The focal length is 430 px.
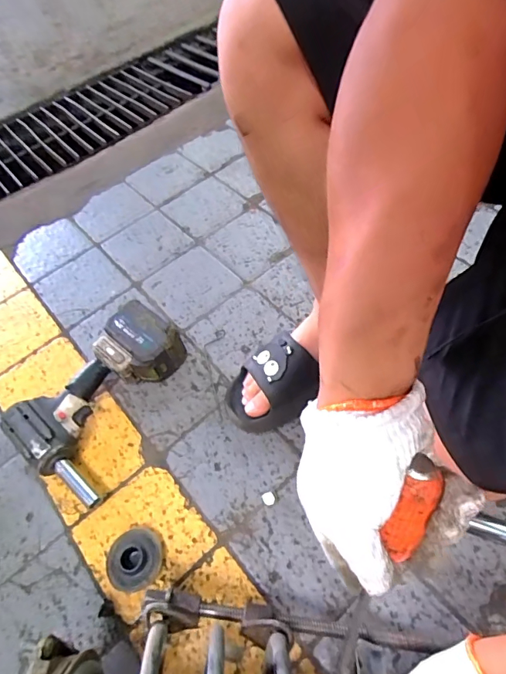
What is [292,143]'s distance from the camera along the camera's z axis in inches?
15.67

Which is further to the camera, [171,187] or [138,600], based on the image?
[171,187]

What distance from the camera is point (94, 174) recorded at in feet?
3.67

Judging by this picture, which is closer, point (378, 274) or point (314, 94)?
point (378, 274)

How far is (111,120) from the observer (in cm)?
135.7

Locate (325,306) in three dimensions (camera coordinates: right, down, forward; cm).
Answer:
(4.1, -1.7, 24.7)

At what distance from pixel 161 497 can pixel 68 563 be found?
0.468 feet

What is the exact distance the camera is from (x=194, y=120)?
1.18 m

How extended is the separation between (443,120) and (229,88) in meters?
0.23

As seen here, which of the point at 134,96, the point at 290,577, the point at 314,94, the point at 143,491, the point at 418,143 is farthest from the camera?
the point at 134,96

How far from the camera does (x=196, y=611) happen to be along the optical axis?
0.46 meters

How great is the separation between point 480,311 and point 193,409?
0.44m

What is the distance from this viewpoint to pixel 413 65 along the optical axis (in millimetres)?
203

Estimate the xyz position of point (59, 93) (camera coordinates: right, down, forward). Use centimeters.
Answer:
(-70.8, -89.3, 157.5)

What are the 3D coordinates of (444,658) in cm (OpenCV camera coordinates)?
(18.2, 30.5, 41.8)

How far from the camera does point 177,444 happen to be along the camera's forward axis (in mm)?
657

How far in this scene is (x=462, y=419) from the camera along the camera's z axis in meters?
0.41

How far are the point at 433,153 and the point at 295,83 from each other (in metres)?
0.19

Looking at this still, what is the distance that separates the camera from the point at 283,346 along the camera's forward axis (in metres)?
0.62

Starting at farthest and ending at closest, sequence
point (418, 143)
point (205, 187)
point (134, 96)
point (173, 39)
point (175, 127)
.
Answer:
point (173, 39) → point (134, 96) → point (175, 127) → point (205, 187) → point (418, 143)

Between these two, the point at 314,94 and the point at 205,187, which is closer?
the point at 314,94

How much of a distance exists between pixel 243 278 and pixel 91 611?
561mm

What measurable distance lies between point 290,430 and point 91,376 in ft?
1.05
